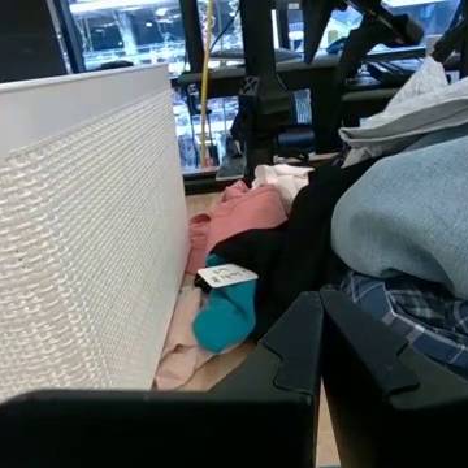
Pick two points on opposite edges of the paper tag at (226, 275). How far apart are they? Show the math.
Actual span ≈ 4.6 cm
Endpoints: (204, 279), (250, 271)
Apparent span = √((250 − 204)² + (279 − 271)²) = 47 px
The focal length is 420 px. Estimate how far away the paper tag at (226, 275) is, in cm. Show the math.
Depth = focal length × actual span ÷ apparent span = 420 × 4.6 ÷ 47 = 41.1 cm
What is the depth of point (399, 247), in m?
0.30
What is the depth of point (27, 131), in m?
0.18
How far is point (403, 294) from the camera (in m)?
0.30
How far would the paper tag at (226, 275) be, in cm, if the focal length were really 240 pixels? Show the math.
Depth = focal length × actual span ÷ apparent span = 240 × 4.6 ÷ 47 = 23.5 cm
